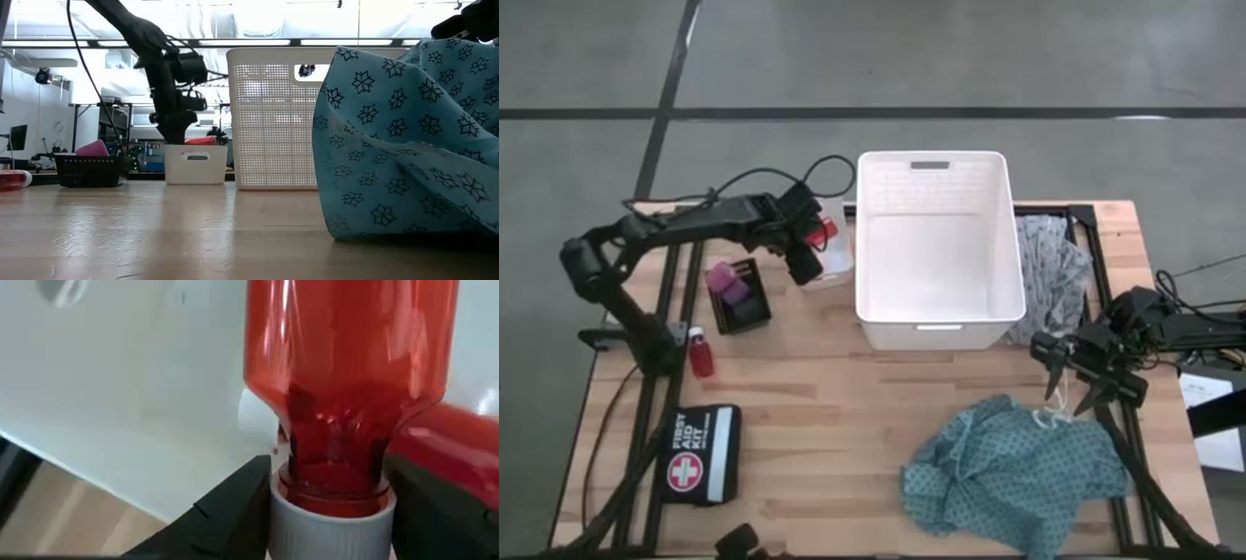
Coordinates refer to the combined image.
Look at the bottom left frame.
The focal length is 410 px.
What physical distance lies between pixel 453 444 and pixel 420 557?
78 millimetres

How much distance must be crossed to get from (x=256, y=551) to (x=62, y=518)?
175mm

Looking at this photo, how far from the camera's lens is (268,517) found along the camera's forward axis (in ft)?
0.300

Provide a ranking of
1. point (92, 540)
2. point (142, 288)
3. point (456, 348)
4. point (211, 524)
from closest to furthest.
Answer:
point (211, 524), point (456, 348), point (142, 288), point (92, 540)

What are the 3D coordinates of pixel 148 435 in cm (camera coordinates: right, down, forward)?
(-4.8, 0.7, 20.5)

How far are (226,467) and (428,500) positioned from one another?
0.128 metres

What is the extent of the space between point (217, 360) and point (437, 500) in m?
0.135

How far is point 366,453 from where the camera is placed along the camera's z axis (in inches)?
3.30

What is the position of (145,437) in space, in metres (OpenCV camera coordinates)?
(-0.050, 0.008, 0.206)

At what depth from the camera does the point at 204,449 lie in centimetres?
19.8

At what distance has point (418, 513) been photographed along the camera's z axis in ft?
0.259

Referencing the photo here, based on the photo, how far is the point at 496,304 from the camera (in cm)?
15.3

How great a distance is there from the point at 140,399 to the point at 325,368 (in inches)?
5.62

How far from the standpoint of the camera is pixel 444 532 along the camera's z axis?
0.069 metres

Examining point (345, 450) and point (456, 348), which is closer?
point (345, 450)

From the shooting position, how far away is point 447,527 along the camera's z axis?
67 mm

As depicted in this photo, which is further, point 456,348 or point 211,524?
point 456,348

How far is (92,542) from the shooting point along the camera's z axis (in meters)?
0.220

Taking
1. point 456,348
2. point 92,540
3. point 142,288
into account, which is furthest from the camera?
point 92,540

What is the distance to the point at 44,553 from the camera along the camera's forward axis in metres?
0.236

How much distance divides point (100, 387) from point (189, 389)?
0.044 meters

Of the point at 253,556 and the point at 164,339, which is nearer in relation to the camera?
the point at 253,556

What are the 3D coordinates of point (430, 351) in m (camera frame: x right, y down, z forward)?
(0.037, -0.014, 0.079)
